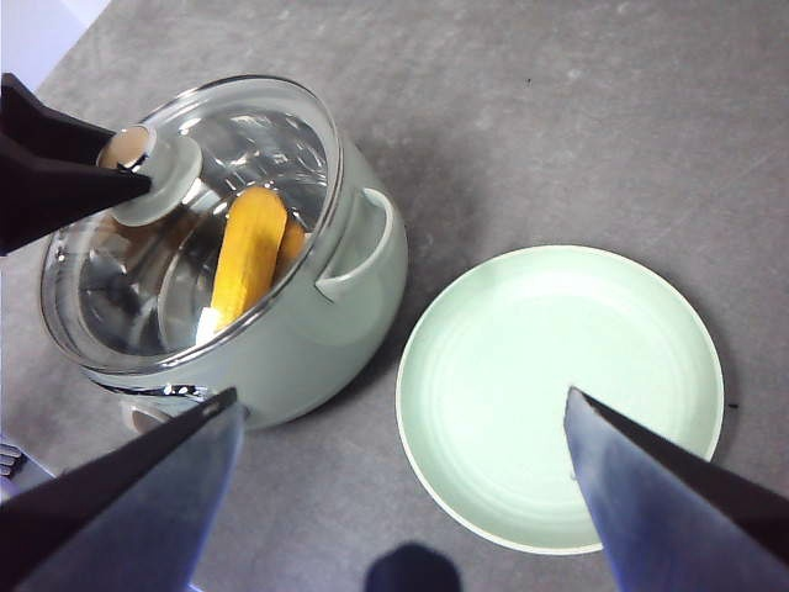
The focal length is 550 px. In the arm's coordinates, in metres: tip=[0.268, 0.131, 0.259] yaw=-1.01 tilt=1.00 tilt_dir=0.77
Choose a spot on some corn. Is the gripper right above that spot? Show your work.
Corn: pixel (245, 254)
Spot straight below the gripper: (530, 564)
Error right in the image ≈ -0.171 m
Error up in the image ≈ 0.201 m
Image right, in the arm's axes = (cos(yaw), sin(yaw)) = (cos(-1.01), sin(-1.01)) = (0.532, -0.847)
Image up, in the arm's axes = (-sin(yaw), cos(yaw)) = (0.847, 0.532)
Move = error right × image right + error up × image up = -0.171 × (0.532, -0.847) + 0.201 × (0.847, 0.532) = (0.079, 0.252) m
New position = tip + move = (0.268, 0.131) + (0.079, 0.252) = (0.347, 0.383) m
Length of the move = √(0.079² + 0.252²) = 0.264 m
Lined up (within 0.02 m)? 0.264 ≥ 0.02, so no
